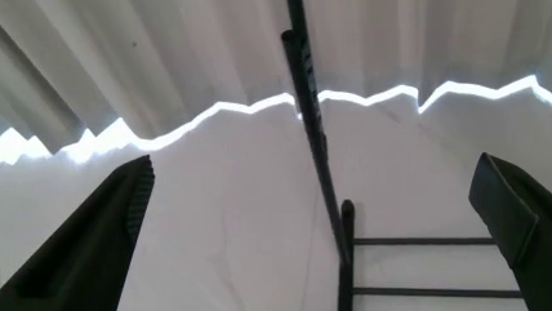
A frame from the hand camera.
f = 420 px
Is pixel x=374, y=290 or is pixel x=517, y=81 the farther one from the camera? pixel x=517, y=81
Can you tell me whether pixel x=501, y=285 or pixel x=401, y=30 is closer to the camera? pixel x=501, y=285
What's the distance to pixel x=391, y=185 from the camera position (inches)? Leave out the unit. 48.2
